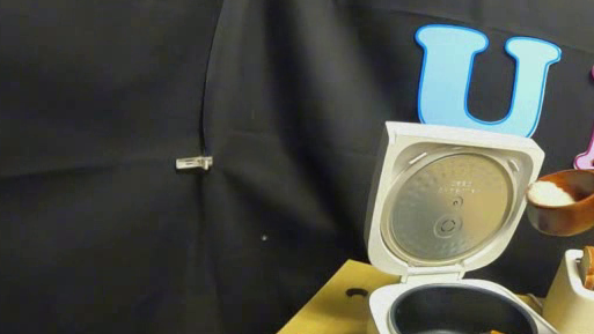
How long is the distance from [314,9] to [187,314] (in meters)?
0.96

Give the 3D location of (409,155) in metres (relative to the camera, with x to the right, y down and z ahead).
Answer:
(0.132, -0.016, 0.424)

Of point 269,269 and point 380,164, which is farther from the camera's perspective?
point 269,269

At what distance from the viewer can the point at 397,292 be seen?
48.2 centimetres

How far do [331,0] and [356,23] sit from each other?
0.10m

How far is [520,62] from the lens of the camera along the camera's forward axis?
66.3 cm

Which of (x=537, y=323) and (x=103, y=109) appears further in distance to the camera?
(x=103, y=109)

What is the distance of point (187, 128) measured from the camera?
88.6 cm

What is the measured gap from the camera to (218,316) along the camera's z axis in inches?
40.45

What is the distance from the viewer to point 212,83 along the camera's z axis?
913mm

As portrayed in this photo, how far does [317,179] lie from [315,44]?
0.37 meters

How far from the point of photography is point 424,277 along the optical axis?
20.02 inches

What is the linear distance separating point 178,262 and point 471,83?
0.86 metres

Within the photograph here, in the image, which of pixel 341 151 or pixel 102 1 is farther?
pixel 341 151

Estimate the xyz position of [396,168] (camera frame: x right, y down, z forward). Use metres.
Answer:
(0.119, 0.001, 0.431)

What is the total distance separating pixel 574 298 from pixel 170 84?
37.19 inches

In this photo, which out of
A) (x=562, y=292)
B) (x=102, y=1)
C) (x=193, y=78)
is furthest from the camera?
(x=193, y=78)

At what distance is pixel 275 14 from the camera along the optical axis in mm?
876

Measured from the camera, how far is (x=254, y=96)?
0.92 meters

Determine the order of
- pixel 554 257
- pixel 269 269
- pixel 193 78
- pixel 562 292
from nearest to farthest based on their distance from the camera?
pixel 562 292
pixel 554 257
pixel 193 78
pixel 269 269

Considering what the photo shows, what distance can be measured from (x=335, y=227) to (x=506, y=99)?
0.54 metres

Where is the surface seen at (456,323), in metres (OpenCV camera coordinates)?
(0.233, 0.278, 0.485)

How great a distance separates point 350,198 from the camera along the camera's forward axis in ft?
2.86
